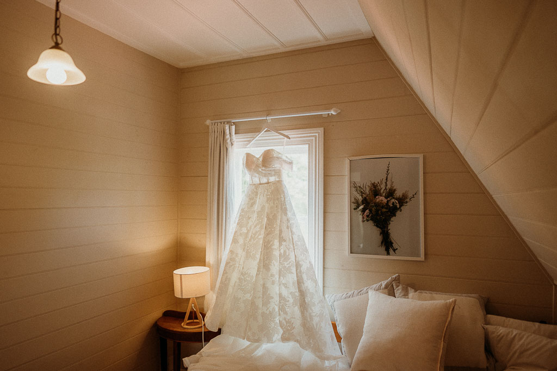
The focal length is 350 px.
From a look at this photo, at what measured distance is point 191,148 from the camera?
10.9ft

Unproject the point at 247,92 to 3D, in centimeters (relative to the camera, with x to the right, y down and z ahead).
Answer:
(-27, -81, 308)

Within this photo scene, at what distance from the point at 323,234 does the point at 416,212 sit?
0.70 metres

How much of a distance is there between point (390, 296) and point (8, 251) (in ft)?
7.45

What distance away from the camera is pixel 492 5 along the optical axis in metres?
0.39

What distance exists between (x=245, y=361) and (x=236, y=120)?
1898 millimetres

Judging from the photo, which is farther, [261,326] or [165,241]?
[165,241]

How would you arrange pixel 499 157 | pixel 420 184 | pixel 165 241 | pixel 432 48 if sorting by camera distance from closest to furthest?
pixel 432 48 → pixel 499 157 → pixel 420 184 → pixel 165 241

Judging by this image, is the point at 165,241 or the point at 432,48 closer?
the point at 432,48

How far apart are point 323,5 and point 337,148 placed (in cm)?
100

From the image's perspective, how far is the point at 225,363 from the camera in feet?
7.09

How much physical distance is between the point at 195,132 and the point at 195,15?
115 cm

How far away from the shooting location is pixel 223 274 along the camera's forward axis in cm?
259

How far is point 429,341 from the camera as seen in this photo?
5.88 feet

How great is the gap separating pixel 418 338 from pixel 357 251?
0.86m

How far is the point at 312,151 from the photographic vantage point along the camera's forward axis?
281 centimetres

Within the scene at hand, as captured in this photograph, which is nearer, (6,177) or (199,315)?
(6,177)

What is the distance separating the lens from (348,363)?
212 centimetres

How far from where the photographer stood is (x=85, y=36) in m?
2.48

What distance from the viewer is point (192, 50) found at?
2967 mm

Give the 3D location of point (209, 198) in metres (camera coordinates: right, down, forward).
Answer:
(-0.61, 0.12, 3.10)

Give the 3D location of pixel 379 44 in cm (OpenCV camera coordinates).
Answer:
(75, -104, 260)

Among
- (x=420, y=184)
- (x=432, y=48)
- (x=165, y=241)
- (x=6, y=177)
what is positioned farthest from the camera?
(x=165, y=241)
